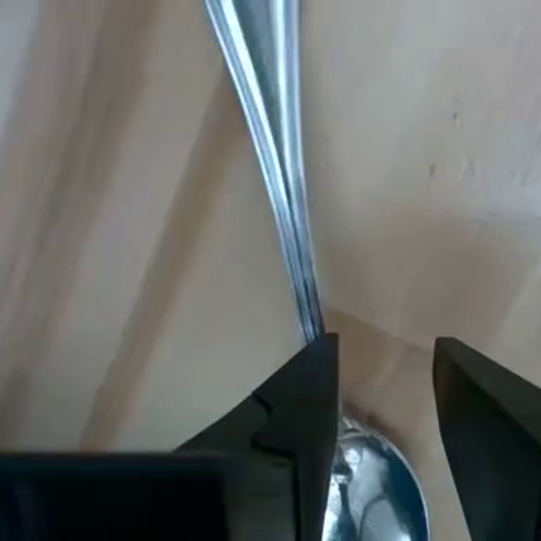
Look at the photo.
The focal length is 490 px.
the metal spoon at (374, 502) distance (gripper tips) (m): 0.047
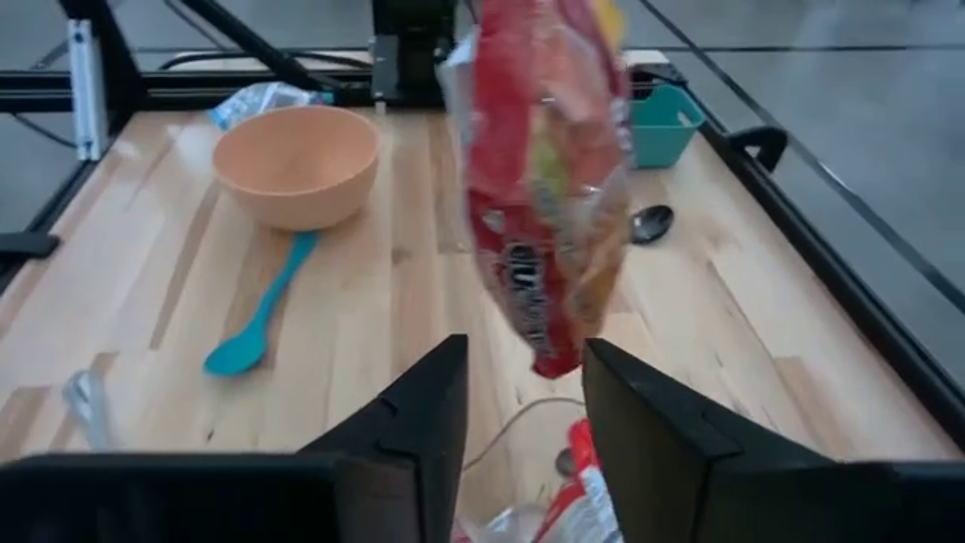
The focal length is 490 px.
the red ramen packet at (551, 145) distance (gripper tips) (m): 0.046
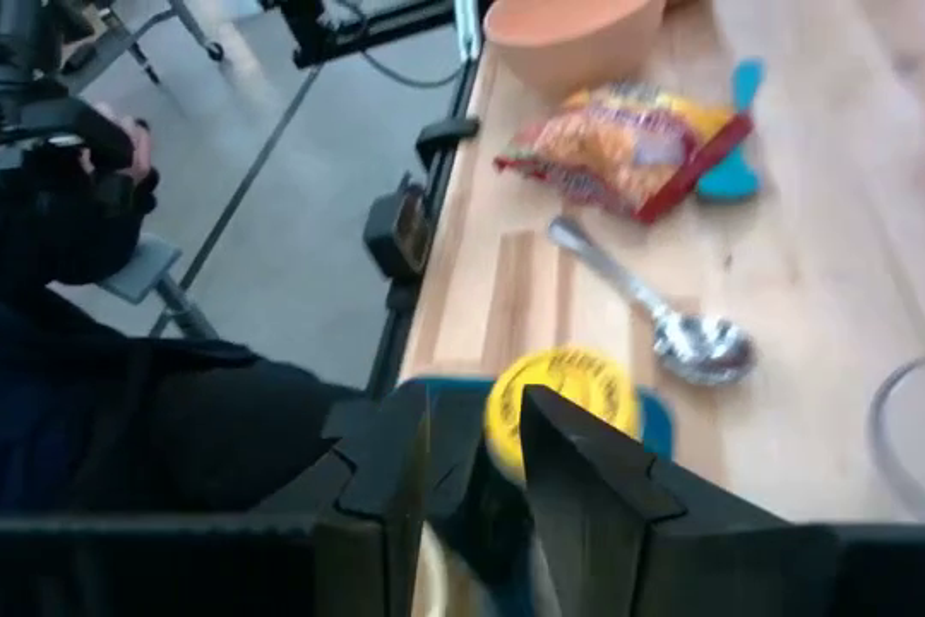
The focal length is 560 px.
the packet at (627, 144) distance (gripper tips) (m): 0.296
